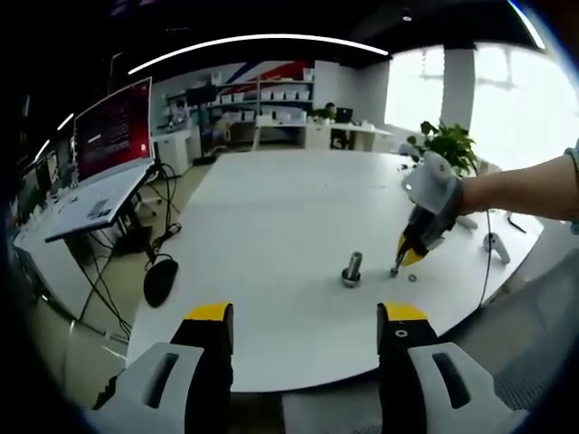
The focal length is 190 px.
ok so the potted plant at pixel 445,143 and the stud at pixel 352,268, which one is further away from the camera in this shot
potted plant
Is it point 285,146 or the black mouse at pixel 160,280 that's closer to the camera?
black mouse at pixel 160,280
Going by depth from the camera, is point 417,132 the nearer one relative to point 355,221?
no
Camera-to-point 229,279 range in inches? Number only.
13.1
Determine whether point 271,71 is positioned at a distance of less than 400 inches from the camera.
yes
how far apart the potted plant at pixel 445,143 and the stud at pixel 352,268
Answer in inches. Number only.
35.9
